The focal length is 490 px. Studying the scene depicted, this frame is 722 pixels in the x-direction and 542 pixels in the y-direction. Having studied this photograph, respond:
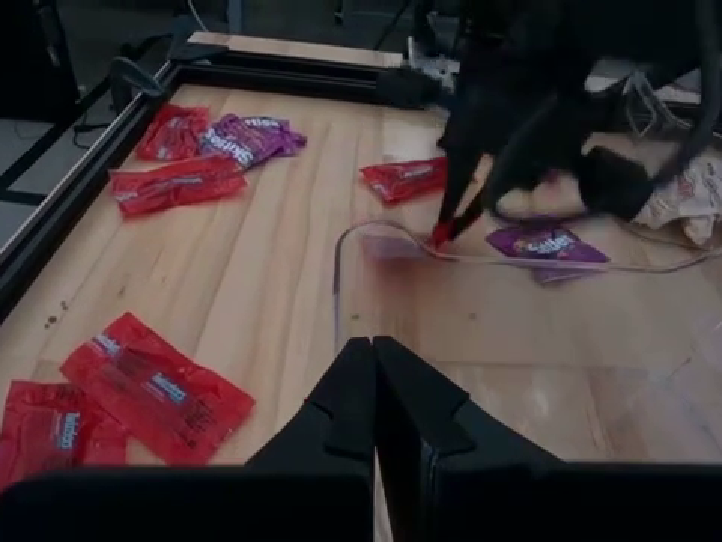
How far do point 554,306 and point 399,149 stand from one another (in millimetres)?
236

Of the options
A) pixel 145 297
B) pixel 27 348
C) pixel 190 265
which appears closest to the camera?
pixel 27 348

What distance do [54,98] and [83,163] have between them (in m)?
2.056

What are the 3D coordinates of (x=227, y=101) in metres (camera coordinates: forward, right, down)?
(0.555, -0.155, -0.196)

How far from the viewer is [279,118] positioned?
1.780 feet

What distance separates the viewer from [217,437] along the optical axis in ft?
0.858

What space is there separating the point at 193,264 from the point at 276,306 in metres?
0.075

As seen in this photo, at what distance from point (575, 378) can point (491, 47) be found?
0.708ft

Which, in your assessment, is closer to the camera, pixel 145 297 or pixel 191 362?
pixel 191 362

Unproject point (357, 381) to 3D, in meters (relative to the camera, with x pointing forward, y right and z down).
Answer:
(0.081, -0.001, 0.018)

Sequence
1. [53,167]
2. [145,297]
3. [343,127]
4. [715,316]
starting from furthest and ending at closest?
[53,167] → [343,127] → [715,316] → [145,297]

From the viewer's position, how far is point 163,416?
0.856ft

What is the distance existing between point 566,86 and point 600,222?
224 millimetres

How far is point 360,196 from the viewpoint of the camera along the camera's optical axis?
452 mm

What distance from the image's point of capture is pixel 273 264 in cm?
37.0

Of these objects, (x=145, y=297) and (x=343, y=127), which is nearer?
(x=145, y=297)

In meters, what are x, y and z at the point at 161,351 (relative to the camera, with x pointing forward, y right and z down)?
(0.293, -0.124, 0.050)

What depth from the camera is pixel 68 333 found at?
0.297 metres

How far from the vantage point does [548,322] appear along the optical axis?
0.365 meters

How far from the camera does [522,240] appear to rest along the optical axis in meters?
0.427

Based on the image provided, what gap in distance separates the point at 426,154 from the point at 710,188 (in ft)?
0.856

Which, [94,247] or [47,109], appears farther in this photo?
[47,109]

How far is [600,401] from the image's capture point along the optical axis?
1.053 ft
